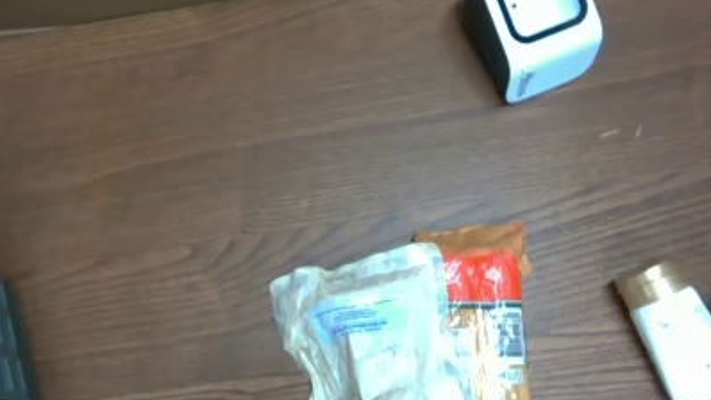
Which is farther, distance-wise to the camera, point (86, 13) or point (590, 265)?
point (86, 13)

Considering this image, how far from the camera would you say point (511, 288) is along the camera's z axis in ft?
1.55

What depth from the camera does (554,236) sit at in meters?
0.52

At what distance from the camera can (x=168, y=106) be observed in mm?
564

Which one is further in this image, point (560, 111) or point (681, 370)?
point (560, 111)

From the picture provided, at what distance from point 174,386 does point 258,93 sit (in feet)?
0.93

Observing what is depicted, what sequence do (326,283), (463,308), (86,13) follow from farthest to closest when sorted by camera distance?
(86,13) → (326,283) → (463,308)

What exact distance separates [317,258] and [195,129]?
0.572 feet

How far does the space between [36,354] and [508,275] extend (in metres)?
0.41

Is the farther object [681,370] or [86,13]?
[86,13]

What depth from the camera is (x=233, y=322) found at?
49.5cm

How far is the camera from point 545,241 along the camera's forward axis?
1.694 feet

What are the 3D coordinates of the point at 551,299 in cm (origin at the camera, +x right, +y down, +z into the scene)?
(16.6, 8.5, 50.0)

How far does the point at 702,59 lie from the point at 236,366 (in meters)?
0.52

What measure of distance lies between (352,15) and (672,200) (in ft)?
1.14

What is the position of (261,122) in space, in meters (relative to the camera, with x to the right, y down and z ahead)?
(-0.090, -0.074, 0.557)

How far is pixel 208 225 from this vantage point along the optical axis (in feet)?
1.72

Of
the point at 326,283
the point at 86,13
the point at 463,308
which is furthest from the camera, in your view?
the point at 86,13

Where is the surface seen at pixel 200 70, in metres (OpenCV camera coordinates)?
(-0.154, -0.128, 0.576)

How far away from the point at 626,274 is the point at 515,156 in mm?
140

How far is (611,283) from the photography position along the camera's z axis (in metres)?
0.50

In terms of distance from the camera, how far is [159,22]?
1.954 ft

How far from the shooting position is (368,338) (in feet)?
1.48
